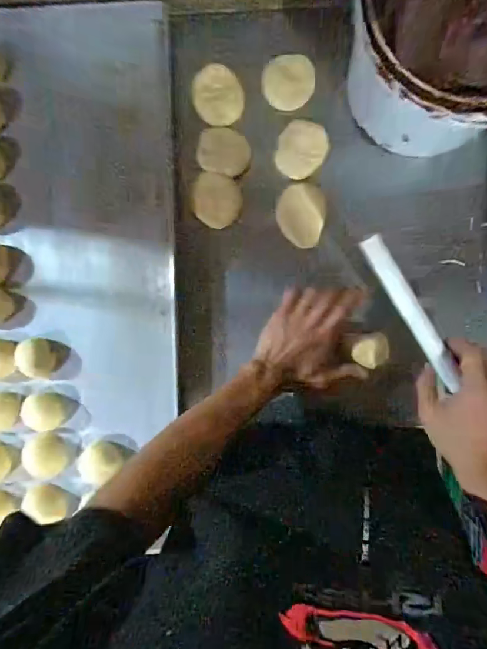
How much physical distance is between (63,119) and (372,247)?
45.4 cm

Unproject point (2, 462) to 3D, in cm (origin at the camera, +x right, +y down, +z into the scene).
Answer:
(-33.4, 19.2, 58.9)

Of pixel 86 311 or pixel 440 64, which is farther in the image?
pixel 86 311

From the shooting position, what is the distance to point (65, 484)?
57.5 cm

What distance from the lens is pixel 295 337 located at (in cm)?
52.5

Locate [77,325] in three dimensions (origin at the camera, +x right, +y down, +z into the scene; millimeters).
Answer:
(-231, 1, 592)

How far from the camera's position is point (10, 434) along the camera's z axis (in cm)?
58.7

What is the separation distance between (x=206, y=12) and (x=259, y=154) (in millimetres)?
204

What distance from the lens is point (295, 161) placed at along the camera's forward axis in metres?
0.56

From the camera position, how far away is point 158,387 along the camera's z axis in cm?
58.6

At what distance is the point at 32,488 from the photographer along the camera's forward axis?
57.2 cm

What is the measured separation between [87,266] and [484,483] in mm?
539

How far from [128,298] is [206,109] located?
27.6 cm

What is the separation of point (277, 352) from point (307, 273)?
11.2cm

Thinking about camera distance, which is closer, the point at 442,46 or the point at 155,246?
the point at 442,46

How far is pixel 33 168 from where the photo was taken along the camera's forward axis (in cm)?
59.4

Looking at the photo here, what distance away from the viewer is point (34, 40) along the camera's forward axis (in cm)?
56.6

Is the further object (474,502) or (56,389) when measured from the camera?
(56,389)

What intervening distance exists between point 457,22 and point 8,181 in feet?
1.87

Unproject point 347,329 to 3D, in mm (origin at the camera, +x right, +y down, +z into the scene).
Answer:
(129, 6, 528)

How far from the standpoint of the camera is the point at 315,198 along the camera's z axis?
0.56 meters
